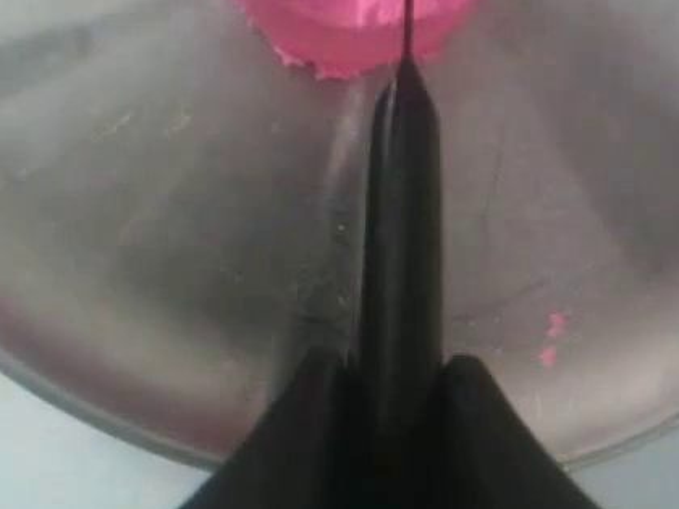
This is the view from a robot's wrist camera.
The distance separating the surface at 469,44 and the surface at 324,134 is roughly 38 mm.
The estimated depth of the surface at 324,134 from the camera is 171 mm.
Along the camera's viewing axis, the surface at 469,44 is 174 mm out.
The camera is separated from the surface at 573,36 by 175 mm.
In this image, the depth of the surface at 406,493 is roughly 108 mm.
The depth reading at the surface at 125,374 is 160 mm.
